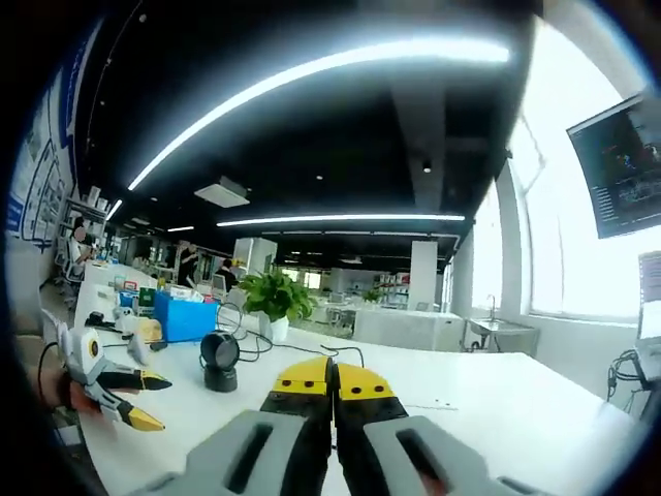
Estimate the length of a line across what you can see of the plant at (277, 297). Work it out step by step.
Actual span ≈ 20.5 cm
Opposite edges: (271, 270), (282, 316)
Span in pixels = √((282 − 271)² + (316 − 270)²) = 47 px
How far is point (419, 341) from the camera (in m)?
1.047
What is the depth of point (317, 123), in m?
2.188
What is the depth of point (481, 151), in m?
2.115
